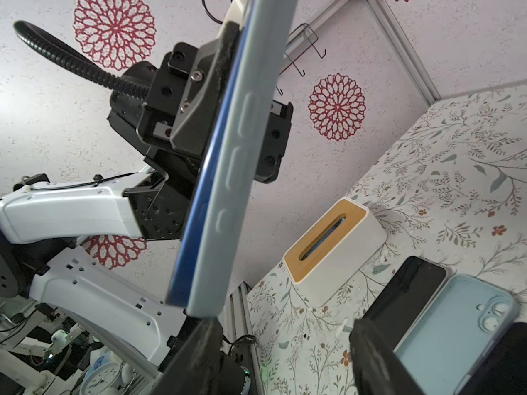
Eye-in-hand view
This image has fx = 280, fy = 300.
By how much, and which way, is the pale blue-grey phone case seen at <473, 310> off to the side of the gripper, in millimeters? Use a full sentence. To line the gripper up with the pale blue-grey phone case seen at <473, 310>, it needs to move 204 mm right.
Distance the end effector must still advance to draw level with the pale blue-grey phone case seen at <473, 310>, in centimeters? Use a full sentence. For the fingertips to be even with the pale blue-grey phone case seen at <473, 310>, the arm must advance 15.2 cm.
